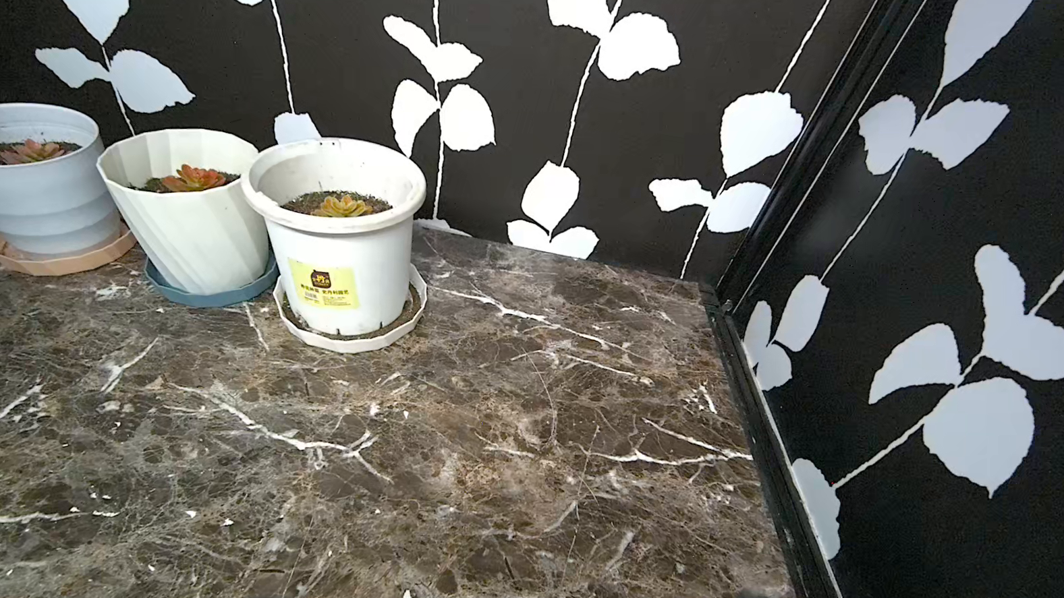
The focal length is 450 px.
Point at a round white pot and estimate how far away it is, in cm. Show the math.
Location: (343, 257)
Edges: (308, 326), (341, 139)
Apparent span = √((341 − 308)² + (326 − 139)²) = 190 px
True span ≈ 19.5 cm
Depth = focal length × true span / apparent span = 450 × 19.5 / 190 = 46.2 cm
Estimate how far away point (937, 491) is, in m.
0.37
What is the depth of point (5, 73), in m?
0.62
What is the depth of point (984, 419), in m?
0.35
